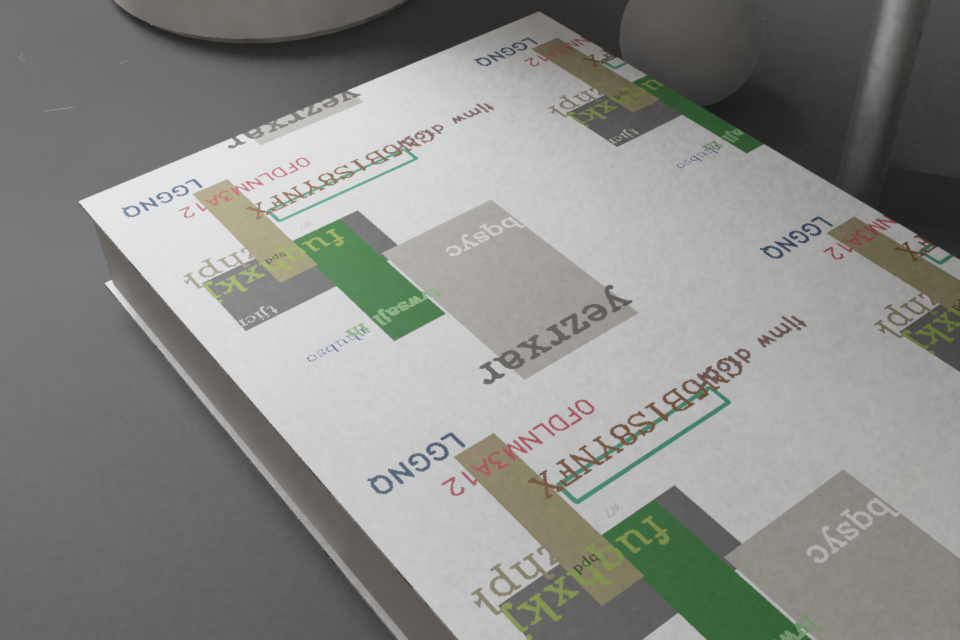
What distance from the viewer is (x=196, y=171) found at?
300mm

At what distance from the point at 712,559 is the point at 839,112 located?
19.8 cm

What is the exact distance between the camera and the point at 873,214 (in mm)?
281

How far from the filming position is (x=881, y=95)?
293mm

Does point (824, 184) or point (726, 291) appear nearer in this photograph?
point (726, 291)

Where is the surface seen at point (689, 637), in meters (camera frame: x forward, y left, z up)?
(0.199, -0.035, -0.054)

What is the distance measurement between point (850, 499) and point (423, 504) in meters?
0.080

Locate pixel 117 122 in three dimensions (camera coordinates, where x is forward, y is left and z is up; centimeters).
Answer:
(36.8, 11.3, 6.2)

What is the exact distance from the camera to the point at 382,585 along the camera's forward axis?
0.229 m

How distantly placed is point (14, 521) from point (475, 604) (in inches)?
4.42

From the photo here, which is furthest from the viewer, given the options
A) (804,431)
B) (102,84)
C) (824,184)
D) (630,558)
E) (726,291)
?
(102,84)

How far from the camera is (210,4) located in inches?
15.30

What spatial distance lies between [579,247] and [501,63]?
0.276ft

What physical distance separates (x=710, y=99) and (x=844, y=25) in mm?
82

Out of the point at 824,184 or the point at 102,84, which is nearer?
the point at 824,184

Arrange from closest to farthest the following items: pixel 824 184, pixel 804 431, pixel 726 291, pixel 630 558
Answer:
pixel 630 558 < pixel 804 431 < pixel 726 291 < pixel 824 184

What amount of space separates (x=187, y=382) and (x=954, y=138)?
0.700ft

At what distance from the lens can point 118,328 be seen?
0.299 metres

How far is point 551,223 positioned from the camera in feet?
0.923

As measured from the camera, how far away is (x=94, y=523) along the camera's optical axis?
254 millimetres

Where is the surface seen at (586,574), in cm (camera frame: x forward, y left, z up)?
(20.9, -1.9, -4.5)

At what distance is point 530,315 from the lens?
258mm

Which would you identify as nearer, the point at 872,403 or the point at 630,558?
the point at 630,558
